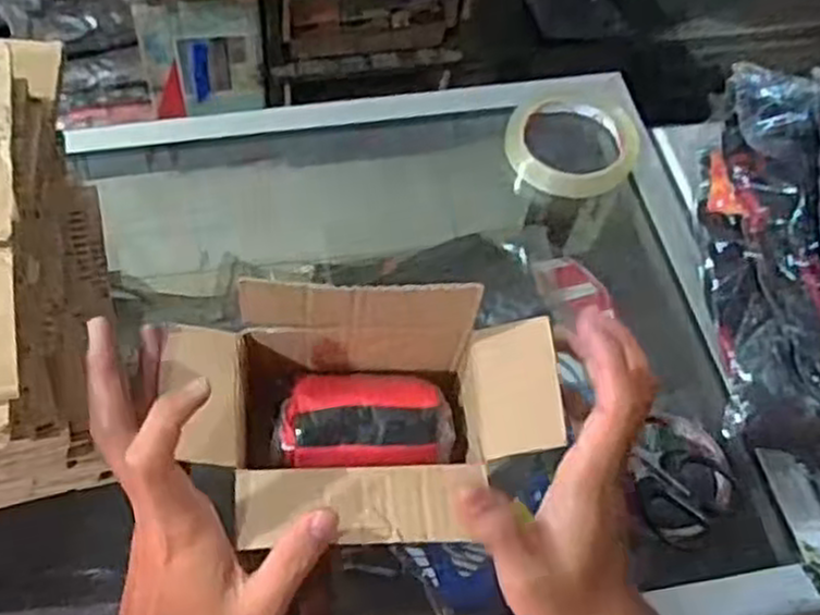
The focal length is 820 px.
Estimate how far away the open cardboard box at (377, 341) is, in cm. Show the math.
Opposite edges: (158, 384), (560, 384)
Actual size ≈ 21.3 cm
Size in pixels = 560 - 158 = 402 px
Distance from the camera = focal length * actual size / size in pixels = 820 * 21.3 / 402 = 43.4 cm
